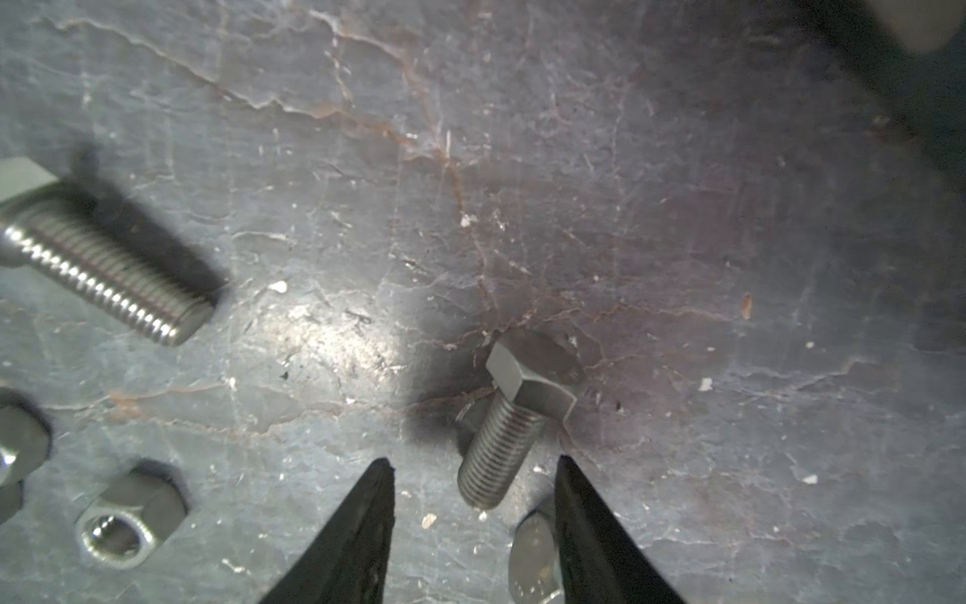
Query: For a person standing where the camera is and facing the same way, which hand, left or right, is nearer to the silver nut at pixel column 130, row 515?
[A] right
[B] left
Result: [B] left
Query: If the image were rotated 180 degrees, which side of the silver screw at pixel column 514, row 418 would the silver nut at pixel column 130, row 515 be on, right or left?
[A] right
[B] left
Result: [A] right
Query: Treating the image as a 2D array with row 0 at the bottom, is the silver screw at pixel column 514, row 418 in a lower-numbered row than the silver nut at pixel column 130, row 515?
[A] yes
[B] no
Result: [B] no
